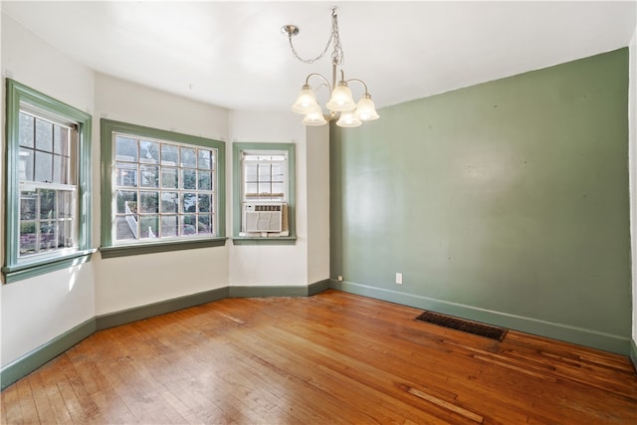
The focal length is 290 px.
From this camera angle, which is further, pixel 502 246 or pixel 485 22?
pixel 502 246

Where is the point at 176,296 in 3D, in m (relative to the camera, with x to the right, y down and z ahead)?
(-1.73, 1.02, 3.51)

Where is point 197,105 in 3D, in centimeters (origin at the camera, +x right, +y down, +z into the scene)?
(-154, -137, 367)

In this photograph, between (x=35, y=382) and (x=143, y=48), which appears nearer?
(x=35, y=382)

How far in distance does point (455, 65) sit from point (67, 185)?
3.77 meters

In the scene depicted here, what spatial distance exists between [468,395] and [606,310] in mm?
1637

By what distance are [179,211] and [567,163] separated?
164 inches

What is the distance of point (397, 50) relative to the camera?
8.11 ft

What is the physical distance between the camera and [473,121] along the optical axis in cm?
315

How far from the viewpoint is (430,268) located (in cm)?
345

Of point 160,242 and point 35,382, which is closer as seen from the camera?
point 35,382

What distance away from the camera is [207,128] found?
149 inches

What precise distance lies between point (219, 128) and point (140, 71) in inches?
45.9

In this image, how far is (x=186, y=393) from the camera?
195 cm

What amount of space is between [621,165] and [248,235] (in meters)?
3.92

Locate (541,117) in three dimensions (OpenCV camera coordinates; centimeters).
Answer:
(214, -91, 276)

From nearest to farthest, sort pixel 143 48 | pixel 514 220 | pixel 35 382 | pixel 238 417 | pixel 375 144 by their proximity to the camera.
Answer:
pixel 238 417 → pixel 35 382 → pixel 143 48 → pixel 514 220 → pixel 375 144

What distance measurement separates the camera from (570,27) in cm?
214

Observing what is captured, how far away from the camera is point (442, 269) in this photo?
3.37 meters

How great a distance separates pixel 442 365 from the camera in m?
2.28

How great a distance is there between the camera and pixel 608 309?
97.6 inches

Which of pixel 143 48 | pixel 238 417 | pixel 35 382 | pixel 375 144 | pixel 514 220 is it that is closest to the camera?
pixel 238 417

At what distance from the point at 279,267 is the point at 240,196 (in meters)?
1.12
